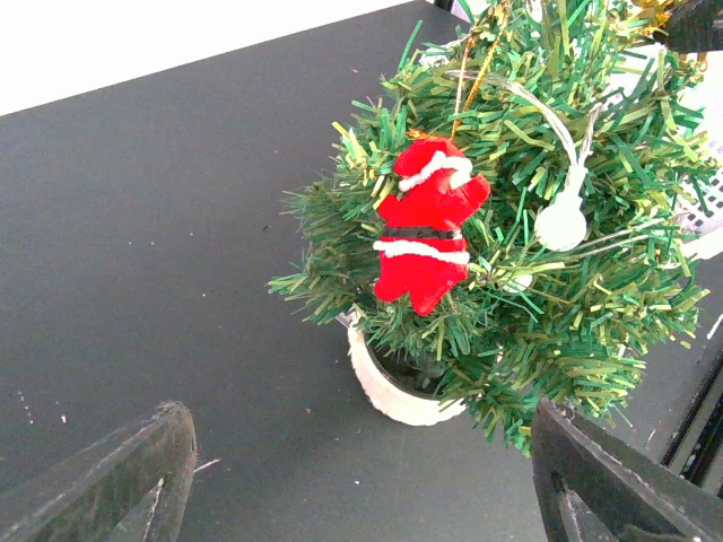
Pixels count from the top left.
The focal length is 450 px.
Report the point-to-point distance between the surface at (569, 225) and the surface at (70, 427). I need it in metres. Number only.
0.345

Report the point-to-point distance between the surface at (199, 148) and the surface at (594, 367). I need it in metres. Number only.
0.477

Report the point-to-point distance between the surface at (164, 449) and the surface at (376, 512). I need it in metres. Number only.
0.261

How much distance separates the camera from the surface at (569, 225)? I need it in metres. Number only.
0.136

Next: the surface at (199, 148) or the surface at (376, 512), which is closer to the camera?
surface at (376, 512)

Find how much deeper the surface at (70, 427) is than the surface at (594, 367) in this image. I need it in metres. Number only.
0.150

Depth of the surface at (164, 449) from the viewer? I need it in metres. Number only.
0.081

